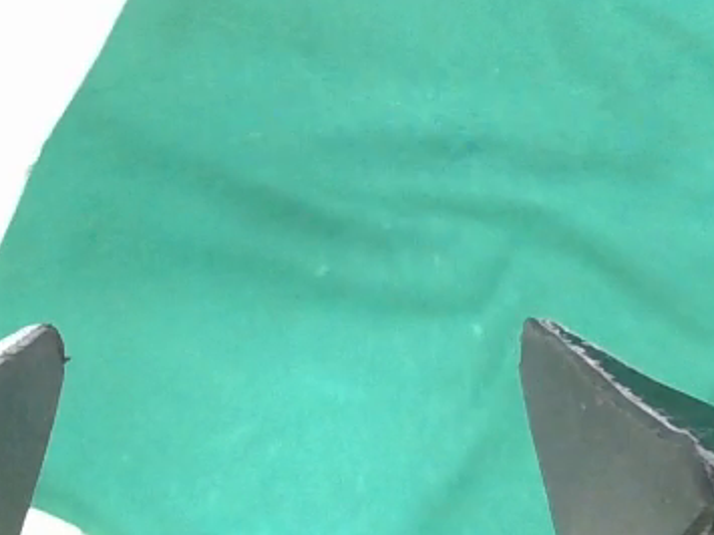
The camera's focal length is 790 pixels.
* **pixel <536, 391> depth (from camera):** 14.0 cm.
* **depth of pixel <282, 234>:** 28.0 cm.
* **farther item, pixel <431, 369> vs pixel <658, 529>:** Pixel <431, 369>.
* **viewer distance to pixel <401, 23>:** 25.1 cm.
